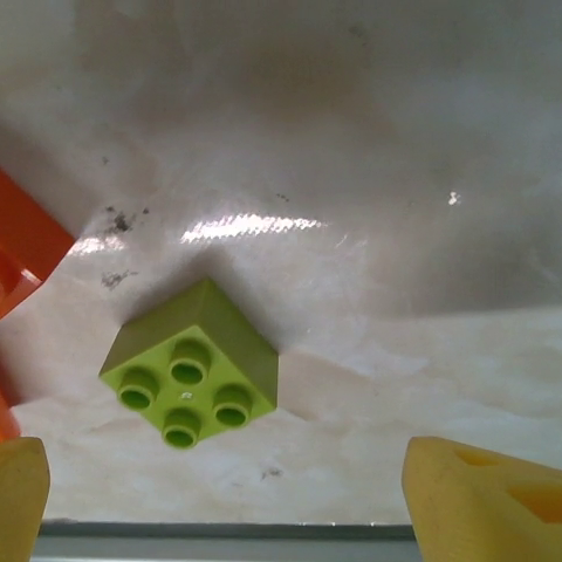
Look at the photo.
Is the lime brick at (189, 362) on the gripper's line, within 30 mm? True or false? Answer: True
How much more forward travel do the fingers need to be level with the lime brick at (189, 362)? Answer in a sentence. Answer: Along the gripper's pointing direction, the lime brick at (189, 362) lies ahead of the fingertips by 14 mm.
